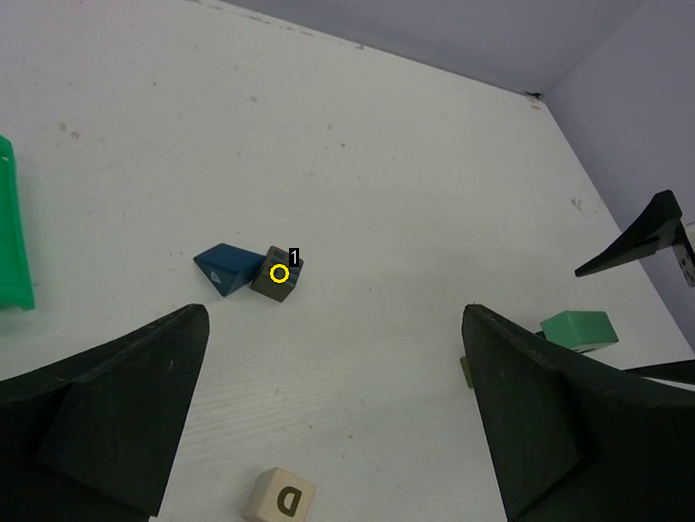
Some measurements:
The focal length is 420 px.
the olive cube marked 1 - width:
3 cm
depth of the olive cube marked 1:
33 cm
